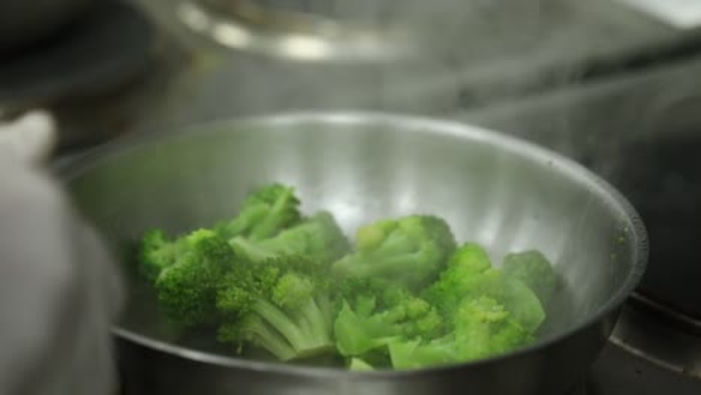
- the pan rim major axis length: 10.0 inches
- more remote of the broccoli floret at [463, 337] and the pan rim: The pan rim
- the broccoli stem at [298, 328] → the broccoli floret at [463, 337] length: 2.5 inches
